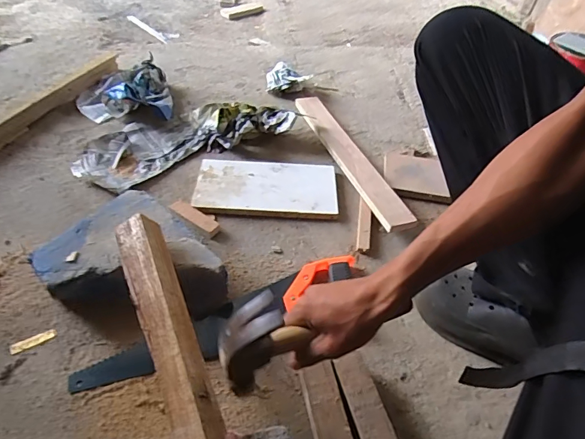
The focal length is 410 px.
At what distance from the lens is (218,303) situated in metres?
0.63

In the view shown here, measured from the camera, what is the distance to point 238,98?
41.08 inches

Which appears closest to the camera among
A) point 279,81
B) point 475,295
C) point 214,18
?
point 475,295

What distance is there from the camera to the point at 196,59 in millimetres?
1137

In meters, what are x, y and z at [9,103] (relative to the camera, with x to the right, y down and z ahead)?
(-0.650, -0.266, 0.942)

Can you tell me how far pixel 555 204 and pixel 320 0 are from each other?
1.50 metres

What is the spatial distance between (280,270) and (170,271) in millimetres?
201

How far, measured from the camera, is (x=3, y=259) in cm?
66.3

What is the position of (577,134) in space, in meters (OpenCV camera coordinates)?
(0.238, -0.071, 0.343)

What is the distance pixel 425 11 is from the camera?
161.7 centimetres

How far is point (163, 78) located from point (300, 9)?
2.495 ft

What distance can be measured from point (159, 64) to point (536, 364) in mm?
1061

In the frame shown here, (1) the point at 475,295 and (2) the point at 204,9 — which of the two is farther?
(2) the point at 204,9

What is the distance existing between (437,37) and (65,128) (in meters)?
0.78

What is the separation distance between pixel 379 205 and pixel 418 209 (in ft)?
0.33

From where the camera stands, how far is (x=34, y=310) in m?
0.61

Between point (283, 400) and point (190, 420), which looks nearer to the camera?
point (190, 420)

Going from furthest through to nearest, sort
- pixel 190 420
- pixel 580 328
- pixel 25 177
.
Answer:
pixel 25 177
pixel 190 420
pixel 580 328

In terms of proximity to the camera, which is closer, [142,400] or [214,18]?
[142,400]

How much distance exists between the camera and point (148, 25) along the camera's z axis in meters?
1.33

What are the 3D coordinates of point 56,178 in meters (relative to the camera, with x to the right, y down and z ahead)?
(-0.457, -0.080, 0.796)

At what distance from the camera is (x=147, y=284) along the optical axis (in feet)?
1.68

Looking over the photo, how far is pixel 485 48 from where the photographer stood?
0.47 metres
